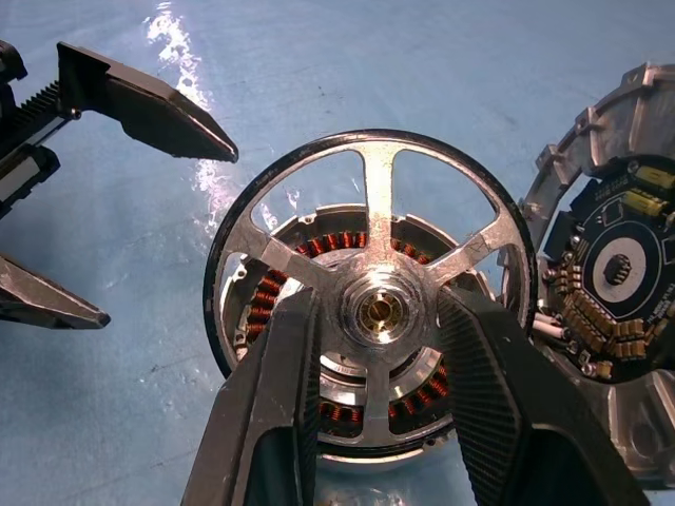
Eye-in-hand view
Which of the spoked rotor at pixel (x=369, y=306) or point (x=296, y=429) is the shorter distance from the camera? point (x=296, y=429)
Do you think point (x=87, y=417) or point (x=256, y=63) is closer to the camera? point (x=87, y=417)
Find how much deeper point (x=362, y=41) is than point (x=300, y=446) in this image. Answer in m. 0.243 m
Which has the larger depth value, point (x=351, y=401) or point (x=256, y=354)? point (x=351, y=401)
Give me the direct distance from the spoked rotor at pixel (x=369, y=306) to point (x=296, y=429). Answer in m. 0.042 m
